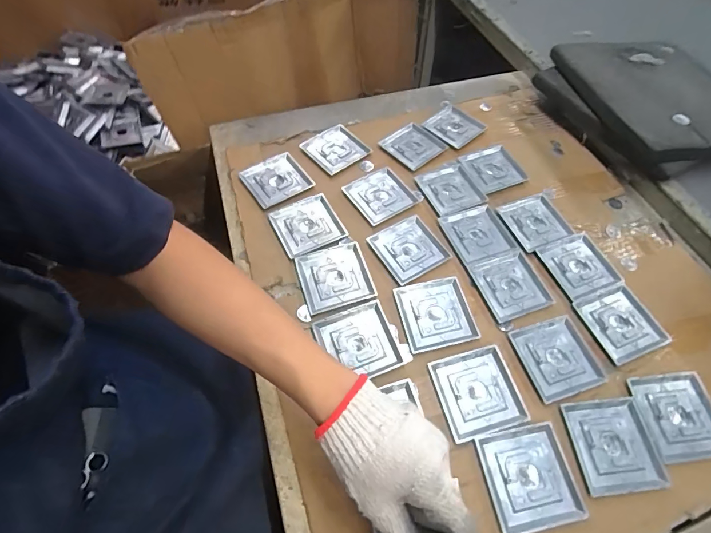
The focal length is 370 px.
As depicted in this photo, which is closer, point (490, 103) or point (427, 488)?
point (427, 488)

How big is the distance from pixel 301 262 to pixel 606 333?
1.344 feet

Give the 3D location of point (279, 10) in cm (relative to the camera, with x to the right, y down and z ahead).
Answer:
(-13.9, -47.6, 68.8)

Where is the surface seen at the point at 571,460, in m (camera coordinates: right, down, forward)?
(0.232, 0.207, 0.387)

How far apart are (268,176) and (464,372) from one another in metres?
0.417

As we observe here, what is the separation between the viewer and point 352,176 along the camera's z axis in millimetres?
605

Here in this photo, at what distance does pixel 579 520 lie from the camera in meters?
0.355

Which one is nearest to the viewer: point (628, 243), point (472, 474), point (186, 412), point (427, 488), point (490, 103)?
point (427, 488)

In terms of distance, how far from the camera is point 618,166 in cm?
59.8

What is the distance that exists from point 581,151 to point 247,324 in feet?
2.093

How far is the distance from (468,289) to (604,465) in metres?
0.241

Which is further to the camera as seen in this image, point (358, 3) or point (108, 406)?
point (358, 3)

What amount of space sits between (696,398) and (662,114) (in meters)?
0.436

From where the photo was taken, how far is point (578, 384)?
1.397 feet

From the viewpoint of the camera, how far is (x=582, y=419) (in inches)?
16.00

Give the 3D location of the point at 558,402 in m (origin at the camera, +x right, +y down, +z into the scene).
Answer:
(0.235, 0.156, 0.415)

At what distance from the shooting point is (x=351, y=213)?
22.18 inches

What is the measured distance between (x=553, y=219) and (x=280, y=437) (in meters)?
0.487

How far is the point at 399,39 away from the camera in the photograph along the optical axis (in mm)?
721

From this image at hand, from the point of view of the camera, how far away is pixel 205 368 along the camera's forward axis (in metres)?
0.462

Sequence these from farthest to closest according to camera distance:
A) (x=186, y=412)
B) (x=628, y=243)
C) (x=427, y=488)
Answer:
(x=628, y=243)
(x=186, y=412)
(x=427, y=488)

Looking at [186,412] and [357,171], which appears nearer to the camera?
[186,412]

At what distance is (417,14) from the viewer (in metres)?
0.680
